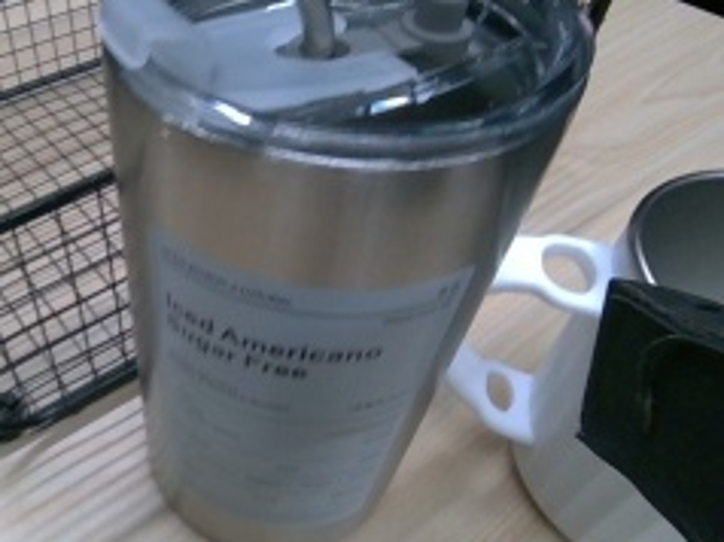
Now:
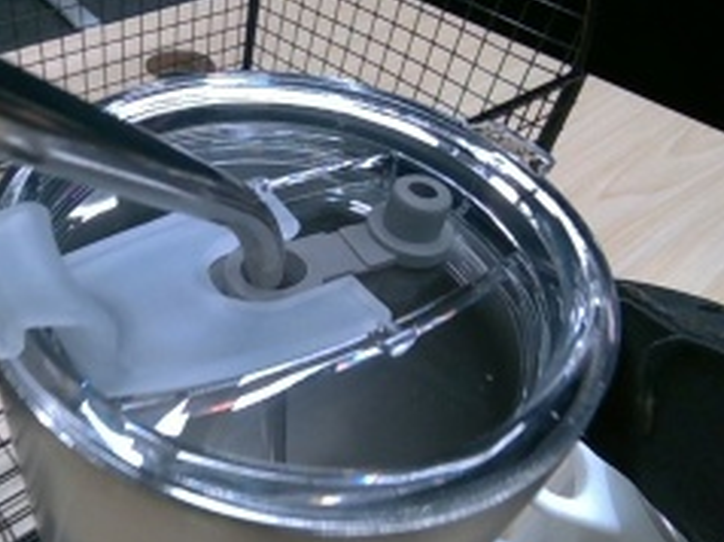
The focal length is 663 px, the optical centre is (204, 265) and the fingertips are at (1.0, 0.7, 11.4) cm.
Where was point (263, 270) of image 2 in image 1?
[317, 47]
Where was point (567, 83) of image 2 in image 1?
out of view
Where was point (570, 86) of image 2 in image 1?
out of view
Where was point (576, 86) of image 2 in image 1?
out of view
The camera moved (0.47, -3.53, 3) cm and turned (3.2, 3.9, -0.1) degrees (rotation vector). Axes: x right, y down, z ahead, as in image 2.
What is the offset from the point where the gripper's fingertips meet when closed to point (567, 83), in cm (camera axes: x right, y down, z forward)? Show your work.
Same point in image 1: out of view, so can't triangulate
Depth by eye ≈ 27.2 cm
Right of the camera = (x − centre x) × depth / focal length = (567 − 204) × 27.2 / 663 = 14.9 cm
Down from the camera = (y − centre y) × depth / focal length = (83 − 265) × 27.2 / 663 = -7.5 cm
Offset = (right, down, depth) − fingertips = (14.9, -7.5, 27.2) − (1.0, 0.7, 11.4) = (13.9, -8.2, 15.8) cm
Between the fingers? no
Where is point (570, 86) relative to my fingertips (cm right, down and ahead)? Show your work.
Same point in image 1: out of view, so can't triangulate
Depth by eye ≈ 27.9 cm
Right of the camera ≈ 15.6 cm
Down from the camera ≈ -7.6 cm
Offset = (right, down, depth) − fingertips = (15.6, -7.6, 27.9) − (1.0, 0.7, 11.4) = (14.6, -8.3, 16.5) cm
Between the fingers? no
